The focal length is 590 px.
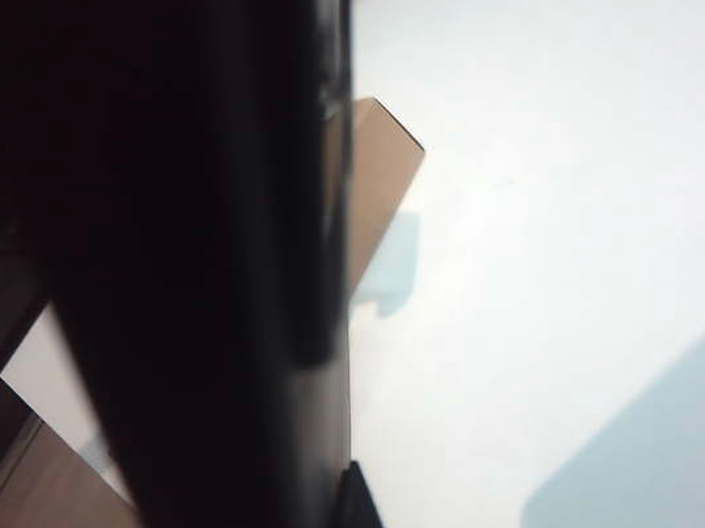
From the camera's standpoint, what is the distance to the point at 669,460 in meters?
0.237

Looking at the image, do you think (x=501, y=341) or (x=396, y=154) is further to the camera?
(x=396, y=154)

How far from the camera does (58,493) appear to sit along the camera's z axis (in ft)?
7.212

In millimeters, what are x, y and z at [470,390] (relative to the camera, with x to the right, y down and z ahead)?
(63, 68, 318)

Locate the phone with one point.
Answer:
(206, 272)

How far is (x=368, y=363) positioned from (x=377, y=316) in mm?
35

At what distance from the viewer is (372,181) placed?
425 mm

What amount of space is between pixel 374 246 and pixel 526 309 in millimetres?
140

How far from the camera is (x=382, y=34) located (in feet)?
2.113

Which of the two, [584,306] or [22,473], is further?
[22,473]

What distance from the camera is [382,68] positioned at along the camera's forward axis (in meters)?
0.600

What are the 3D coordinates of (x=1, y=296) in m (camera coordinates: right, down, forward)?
(-1.420, 0.129, 2.465)

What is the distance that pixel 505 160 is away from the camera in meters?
0.400

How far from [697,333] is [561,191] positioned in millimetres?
124

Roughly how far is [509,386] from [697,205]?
0.128 m

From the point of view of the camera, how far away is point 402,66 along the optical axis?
575 millimetres

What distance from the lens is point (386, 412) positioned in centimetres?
35.0

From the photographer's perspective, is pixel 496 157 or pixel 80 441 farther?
pixel 80 441
